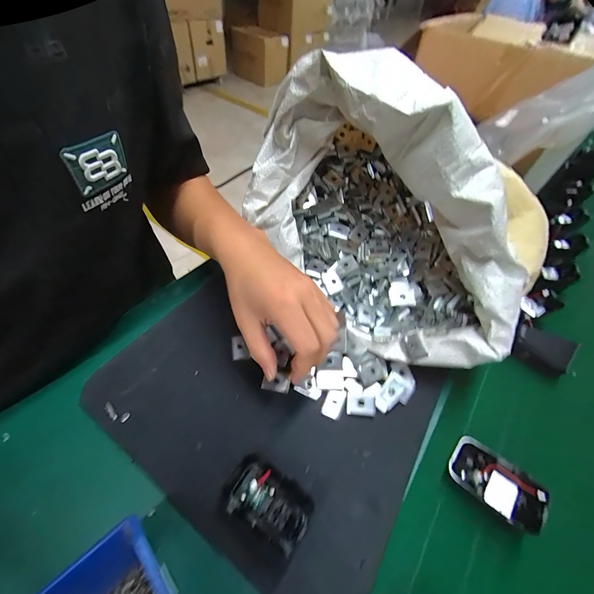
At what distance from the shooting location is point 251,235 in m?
0.273

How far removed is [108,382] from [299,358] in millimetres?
204

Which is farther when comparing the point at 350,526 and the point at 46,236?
the point at 350,526

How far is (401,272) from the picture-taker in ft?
1.178

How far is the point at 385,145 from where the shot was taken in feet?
0.977

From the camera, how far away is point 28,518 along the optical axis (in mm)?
218

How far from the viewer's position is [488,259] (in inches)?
10.52

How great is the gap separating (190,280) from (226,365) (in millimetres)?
133

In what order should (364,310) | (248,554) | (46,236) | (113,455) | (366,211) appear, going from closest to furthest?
(46,236) → (248,554) → (113,455) → (364,310) → (366,211)

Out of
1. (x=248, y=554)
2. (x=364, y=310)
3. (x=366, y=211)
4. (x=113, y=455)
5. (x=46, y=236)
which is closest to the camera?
(x=46, y=236)

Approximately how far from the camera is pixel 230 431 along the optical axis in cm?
25.9

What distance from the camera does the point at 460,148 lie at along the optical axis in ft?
0.813

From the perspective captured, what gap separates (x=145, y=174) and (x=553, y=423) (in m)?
1.760

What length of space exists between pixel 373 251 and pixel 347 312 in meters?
0.110

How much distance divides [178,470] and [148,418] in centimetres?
5.6

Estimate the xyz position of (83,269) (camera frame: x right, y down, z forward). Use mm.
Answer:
(-181, -24, 236)

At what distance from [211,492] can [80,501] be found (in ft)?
0.348

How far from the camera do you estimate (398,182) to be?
0.401 metres

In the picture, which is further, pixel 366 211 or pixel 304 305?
pixel 366 211

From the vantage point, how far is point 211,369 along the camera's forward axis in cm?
29.4

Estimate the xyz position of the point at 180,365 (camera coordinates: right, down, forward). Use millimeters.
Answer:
(-123, 72, 294)

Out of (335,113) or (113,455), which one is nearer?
(113,455)

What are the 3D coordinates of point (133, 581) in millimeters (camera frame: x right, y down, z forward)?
(-114, 199, 194)
